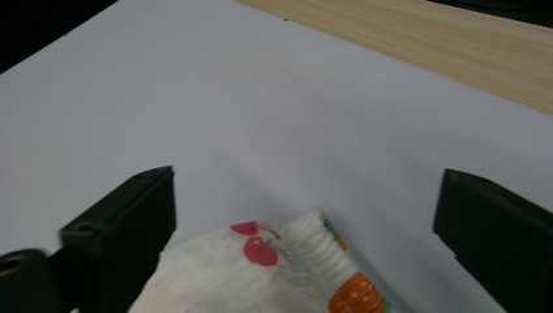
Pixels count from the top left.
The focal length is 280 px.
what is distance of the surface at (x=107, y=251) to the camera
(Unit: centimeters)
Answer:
6.0
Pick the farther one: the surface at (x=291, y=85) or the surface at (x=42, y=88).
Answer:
surface at (x=42, y=88)
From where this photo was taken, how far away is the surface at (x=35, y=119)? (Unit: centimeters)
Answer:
22.1
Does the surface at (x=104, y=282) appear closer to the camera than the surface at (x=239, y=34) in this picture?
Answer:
Yep
